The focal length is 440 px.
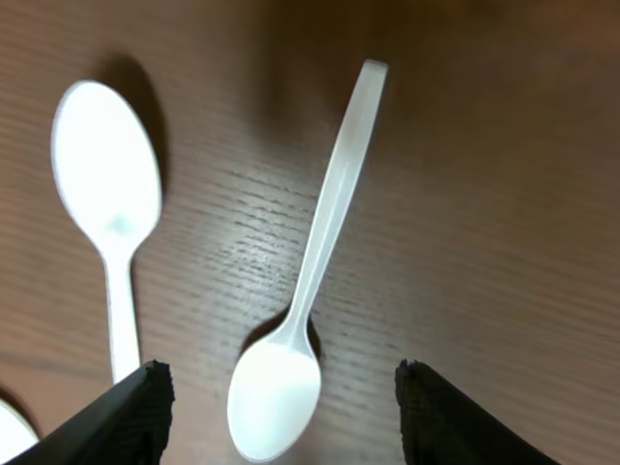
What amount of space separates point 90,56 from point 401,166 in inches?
4.50

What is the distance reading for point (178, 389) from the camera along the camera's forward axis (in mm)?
196

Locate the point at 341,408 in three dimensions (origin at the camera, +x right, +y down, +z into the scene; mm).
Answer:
(14, 79, 196)

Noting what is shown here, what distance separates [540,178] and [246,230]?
0.106 m

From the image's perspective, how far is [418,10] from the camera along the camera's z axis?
0.449 ft

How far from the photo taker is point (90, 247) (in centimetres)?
17.1

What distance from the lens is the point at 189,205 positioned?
6.39 inches

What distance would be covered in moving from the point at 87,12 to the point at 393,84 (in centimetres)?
10.4

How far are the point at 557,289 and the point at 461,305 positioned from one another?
3.6 centimetres

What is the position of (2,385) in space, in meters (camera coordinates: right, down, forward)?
(-0.150, 0.075, 0.200)

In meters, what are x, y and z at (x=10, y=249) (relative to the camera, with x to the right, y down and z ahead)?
(-0.125, 0.007, 0.172)

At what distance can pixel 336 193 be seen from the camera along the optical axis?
0.159 meters

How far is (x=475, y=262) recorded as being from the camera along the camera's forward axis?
16.8 cm

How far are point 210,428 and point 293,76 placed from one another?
6.42 inches

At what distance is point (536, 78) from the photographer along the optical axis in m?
0.144

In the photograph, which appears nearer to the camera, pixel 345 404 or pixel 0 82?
pixel 0 82

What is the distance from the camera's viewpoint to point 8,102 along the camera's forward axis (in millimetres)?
150

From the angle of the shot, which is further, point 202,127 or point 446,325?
point 446,325

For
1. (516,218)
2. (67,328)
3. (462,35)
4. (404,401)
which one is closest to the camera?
(404,401)

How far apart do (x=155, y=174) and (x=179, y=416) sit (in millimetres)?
119

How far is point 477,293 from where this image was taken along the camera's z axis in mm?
173

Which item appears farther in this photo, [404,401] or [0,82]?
[0,82]

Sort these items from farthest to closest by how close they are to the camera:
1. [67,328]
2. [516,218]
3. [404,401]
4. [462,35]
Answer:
[67,328] > [516,218] > [462,35] > [404,401]
